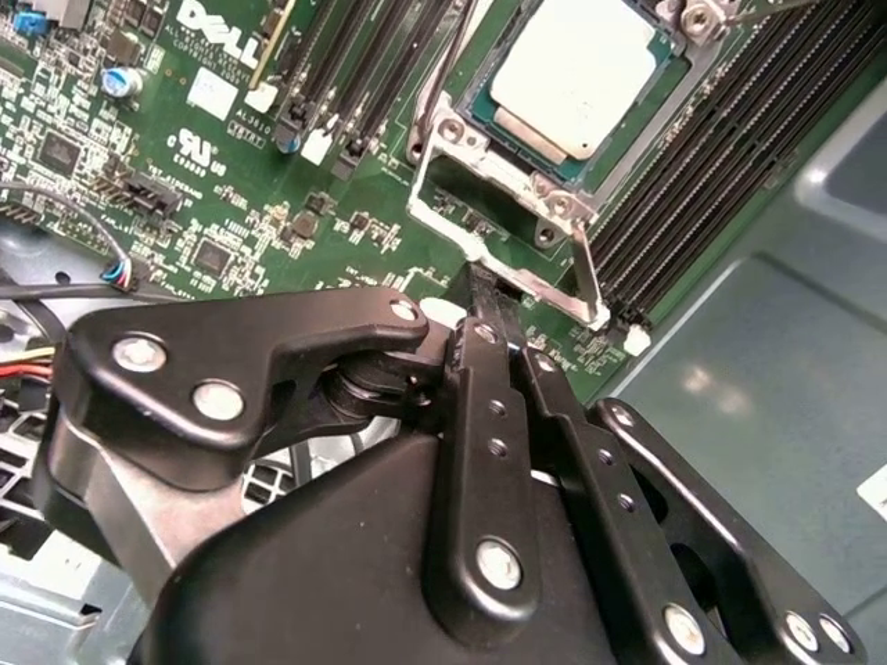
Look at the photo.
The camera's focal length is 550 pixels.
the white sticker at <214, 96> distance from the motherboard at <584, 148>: 12.3 cm.
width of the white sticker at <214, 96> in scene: 1.4 cm.
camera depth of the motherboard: 18.3 cm.
